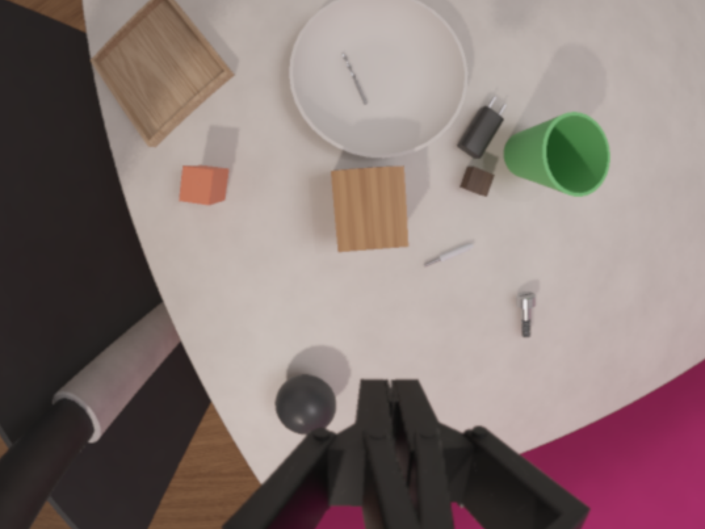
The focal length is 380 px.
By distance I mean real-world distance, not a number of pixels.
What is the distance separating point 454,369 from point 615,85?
0.39 metres

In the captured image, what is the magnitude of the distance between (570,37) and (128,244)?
2.840 feet

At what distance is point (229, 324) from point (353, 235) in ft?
0.60

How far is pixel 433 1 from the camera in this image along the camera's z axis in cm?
31.6

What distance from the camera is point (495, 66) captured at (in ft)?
1.09

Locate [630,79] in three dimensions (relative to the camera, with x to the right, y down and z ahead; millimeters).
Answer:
(330, -220, 332)

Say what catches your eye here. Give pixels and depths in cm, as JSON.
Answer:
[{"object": "cup", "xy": [566, 154], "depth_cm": 31.4}, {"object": "plug", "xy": [450, 253], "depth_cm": 37.5}, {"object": "ball", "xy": [305, 403], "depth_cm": 35.8}, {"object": "block", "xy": [370, 208], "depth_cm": 30.9}, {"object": "bowl", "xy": [387, 70], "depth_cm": 33.2}]

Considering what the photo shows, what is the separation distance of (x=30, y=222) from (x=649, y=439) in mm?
1094

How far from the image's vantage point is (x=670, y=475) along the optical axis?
0.39 metres

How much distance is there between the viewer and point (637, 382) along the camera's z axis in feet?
1.43

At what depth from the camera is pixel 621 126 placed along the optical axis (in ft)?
1.14

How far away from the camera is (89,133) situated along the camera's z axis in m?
0.66

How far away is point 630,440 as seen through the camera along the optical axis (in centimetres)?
49.4

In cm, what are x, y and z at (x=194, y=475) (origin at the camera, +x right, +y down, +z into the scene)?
(-63.5, 84.8, 128.6)

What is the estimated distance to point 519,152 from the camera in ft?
1.02
